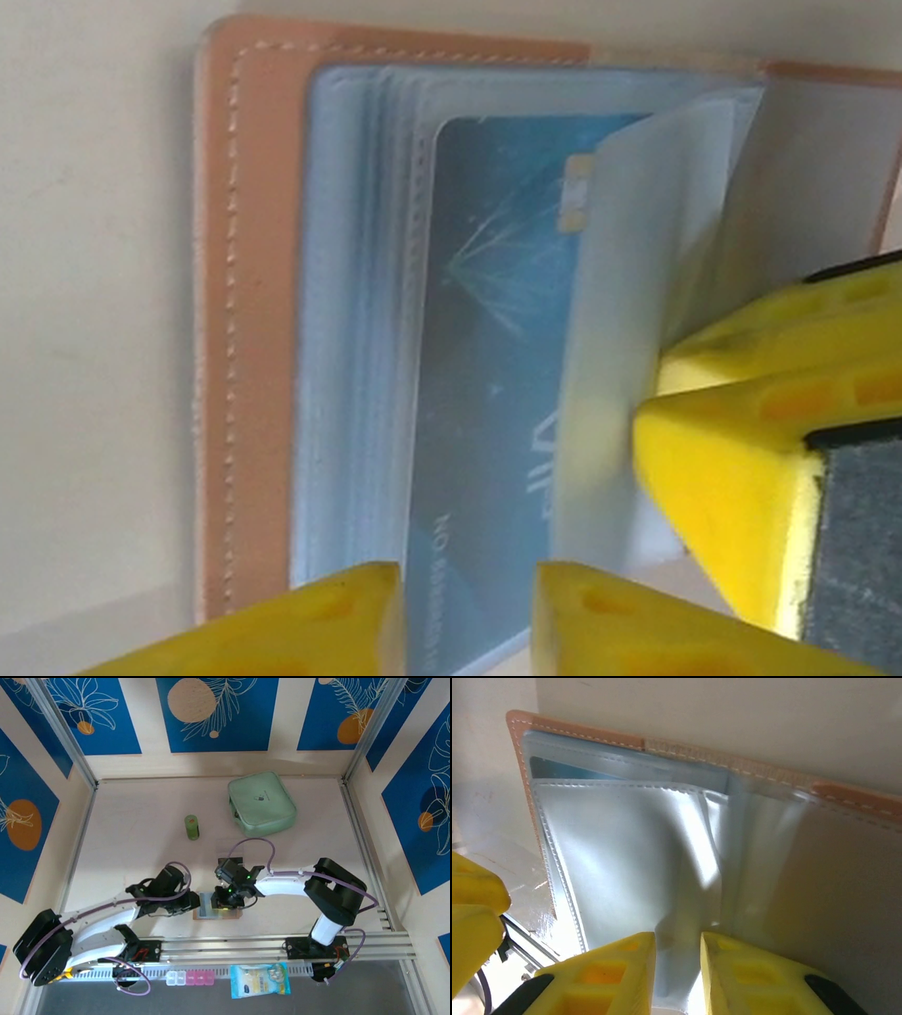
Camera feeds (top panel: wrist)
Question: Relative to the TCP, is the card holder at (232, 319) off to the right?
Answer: No

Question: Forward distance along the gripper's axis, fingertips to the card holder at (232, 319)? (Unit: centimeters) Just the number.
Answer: 1.9

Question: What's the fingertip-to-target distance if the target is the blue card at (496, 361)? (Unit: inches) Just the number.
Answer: 1.4

